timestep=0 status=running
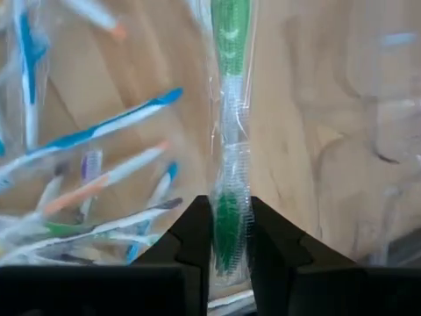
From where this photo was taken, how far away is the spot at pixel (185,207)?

28.6 cm

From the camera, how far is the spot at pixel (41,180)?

23.8 cm

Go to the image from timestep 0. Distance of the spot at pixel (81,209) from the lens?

25.5 cm

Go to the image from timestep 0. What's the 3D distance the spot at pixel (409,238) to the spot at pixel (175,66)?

38.9 cm

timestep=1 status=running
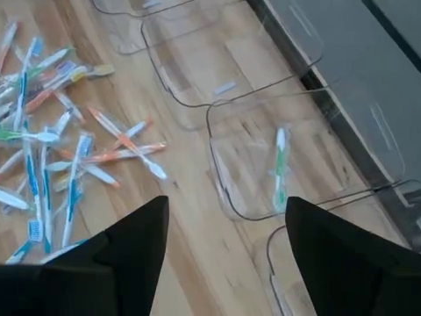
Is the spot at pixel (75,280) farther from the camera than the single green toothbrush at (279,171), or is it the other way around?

the single green toothbrush at (279,171)

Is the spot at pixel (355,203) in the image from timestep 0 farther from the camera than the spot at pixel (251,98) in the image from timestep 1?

no

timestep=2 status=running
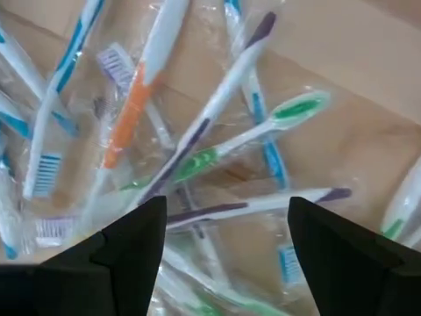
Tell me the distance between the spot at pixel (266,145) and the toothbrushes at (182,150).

4.9 cm

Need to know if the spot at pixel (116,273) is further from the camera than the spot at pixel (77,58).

no

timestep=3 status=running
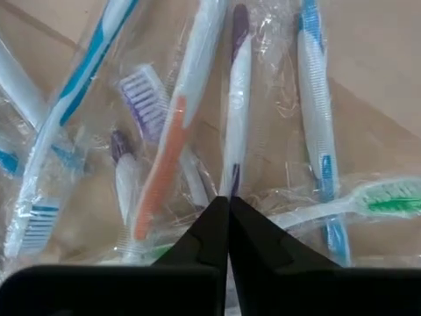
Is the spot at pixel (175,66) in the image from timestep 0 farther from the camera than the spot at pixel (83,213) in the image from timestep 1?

no

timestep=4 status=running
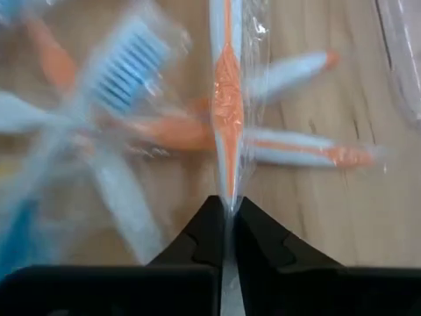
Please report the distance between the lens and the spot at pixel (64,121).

9.9 cm

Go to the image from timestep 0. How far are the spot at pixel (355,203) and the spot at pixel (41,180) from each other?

33.9 cm

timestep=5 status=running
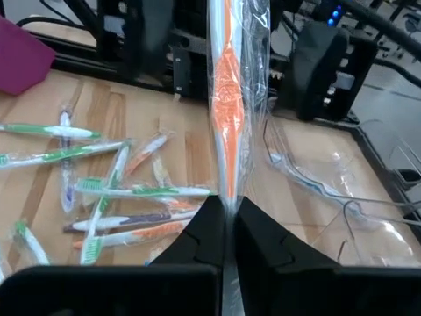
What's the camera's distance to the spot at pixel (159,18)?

17.5 cm

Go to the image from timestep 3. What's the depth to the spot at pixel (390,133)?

12.5 cm

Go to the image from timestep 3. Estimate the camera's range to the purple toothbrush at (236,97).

11.8 cm

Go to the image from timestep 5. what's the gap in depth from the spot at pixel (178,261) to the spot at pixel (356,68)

13.1 cm

